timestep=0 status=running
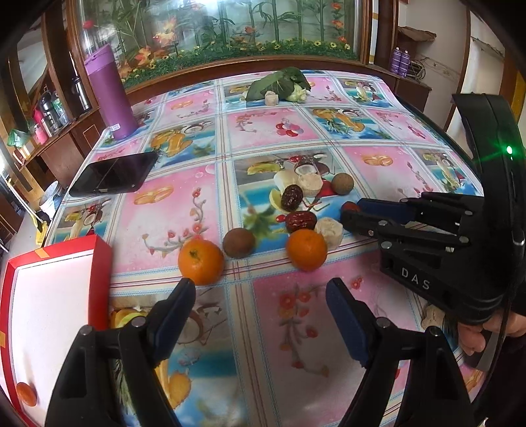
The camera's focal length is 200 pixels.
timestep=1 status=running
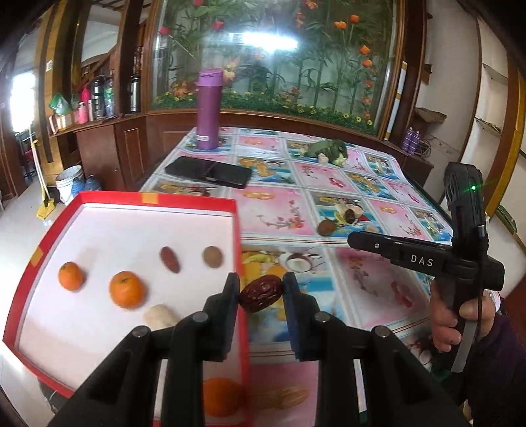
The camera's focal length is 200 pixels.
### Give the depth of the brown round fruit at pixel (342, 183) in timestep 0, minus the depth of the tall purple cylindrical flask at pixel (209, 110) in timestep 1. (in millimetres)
-253

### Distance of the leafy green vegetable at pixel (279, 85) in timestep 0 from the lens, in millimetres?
325

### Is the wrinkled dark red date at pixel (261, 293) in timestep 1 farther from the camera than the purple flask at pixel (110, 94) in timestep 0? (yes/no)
No.

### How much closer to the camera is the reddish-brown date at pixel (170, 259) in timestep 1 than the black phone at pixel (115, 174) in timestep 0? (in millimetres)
39

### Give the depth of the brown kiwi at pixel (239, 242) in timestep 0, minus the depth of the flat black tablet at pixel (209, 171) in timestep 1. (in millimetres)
-224

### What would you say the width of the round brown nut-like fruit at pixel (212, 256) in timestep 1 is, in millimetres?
23

